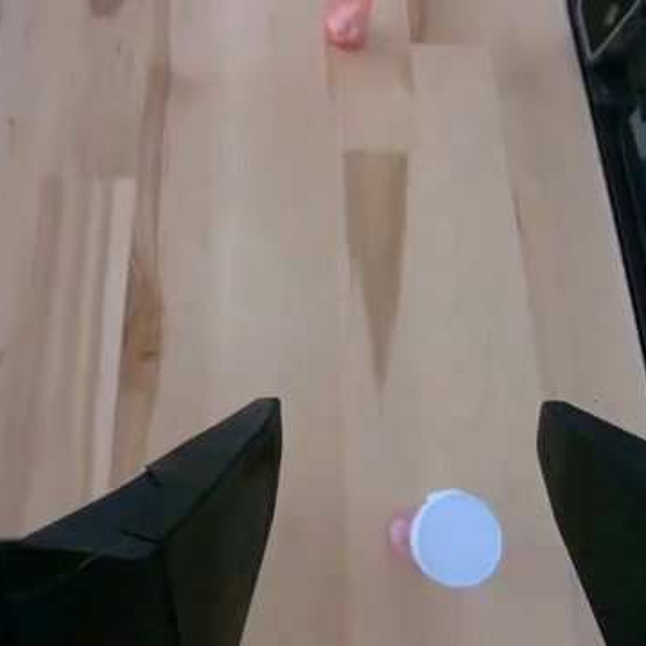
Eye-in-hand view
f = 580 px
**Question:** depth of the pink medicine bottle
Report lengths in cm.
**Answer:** 17.8 centimeters

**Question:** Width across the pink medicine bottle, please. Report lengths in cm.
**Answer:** 3.0 centimeters

